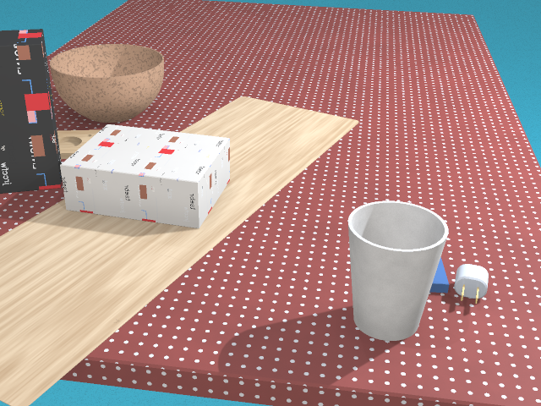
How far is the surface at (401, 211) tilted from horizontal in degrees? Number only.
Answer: 83
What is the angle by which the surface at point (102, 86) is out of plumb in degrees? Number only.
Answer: 3
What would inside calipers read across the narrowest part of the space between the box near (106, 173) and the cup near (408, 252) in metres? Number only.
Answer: 0.197
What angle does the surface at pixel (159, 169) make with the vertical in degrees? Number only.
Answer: 90
